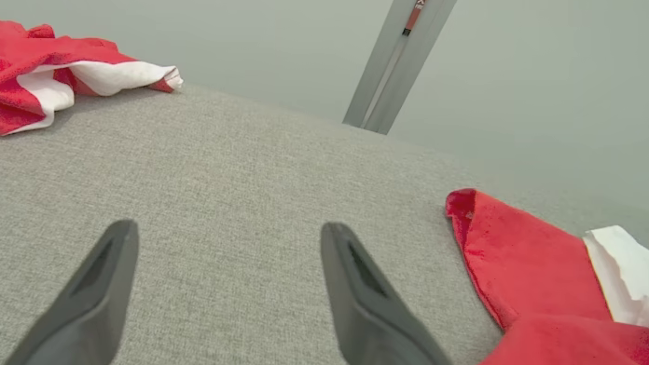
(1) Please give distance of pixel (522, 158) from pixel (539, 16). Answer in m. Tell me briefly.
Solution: The straight-line distance between pixel (522, 158) and pixel (539, 16) is 0.231 m.
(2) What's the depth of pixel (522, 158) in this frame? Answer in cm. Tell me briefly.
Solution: The camera sees pixel (522, 158) at a depth of 84.3 cm.
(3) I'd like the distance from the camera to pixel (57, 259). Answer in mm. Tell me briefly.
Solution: From the lens, pixel (57, 259) is about 191 mm away.
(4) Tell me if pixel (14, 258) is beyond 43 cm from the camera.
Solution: No
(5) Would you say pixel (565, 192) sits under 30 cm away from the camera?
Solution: No
